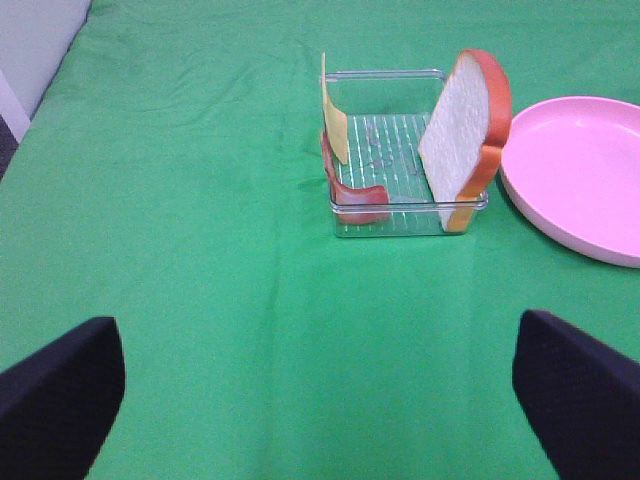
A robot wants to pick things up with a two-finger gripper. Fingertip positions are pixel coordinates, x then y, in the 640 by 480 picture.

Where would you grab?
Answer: [[432, 86], [526, 105]]

